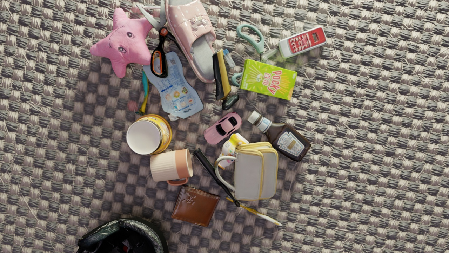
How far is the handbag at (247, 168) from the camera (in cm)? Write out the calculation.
Edge pixels: (215, 171), (277, 171)
Actual span: about 17.6 cm
Apparent span = 277 - 215 = 62 px
Focal length: about 320 px
Distance from the camera = focal length * actual span / apparent span = 320 * 17.6 / 62 = 90.8 cm
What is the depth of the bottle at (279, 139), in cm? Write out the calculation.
Edge pixels: (250, 114), (305, 154)
Actual span: about 19.9 cm
Apparent span = sqrt((305 - 250)^2 + (154 - 114)^2) = 68 px
Distance from the camera = focal length * actual span / apparent span = 320 * 19.9 / 68 = 93.6 cm
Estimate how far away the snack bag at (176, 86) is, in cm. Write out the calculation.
Edge pixels: (165, 53), (196, 113)
Actual span: about 19.3 cm
Apparent span = sqrt((196 - 165)^2 + (113 - 53)^2) = 68 px
Distance from the camera = focal length * actual span / apparent span = 320 * 19.3 / 68 = 90.8 cm
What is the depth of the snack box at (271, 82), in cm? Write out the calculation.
Edge pixels: (242, 73), (294, 86)
Actual span: about 15.2 cm
Apparent span = sqrt((294 - 242)^2 + (86 - 73)^2) = 54 px
Distance from the camera = focal length * actual span / apparent span = 320 * 15.2 / 54 = 90.1 cm
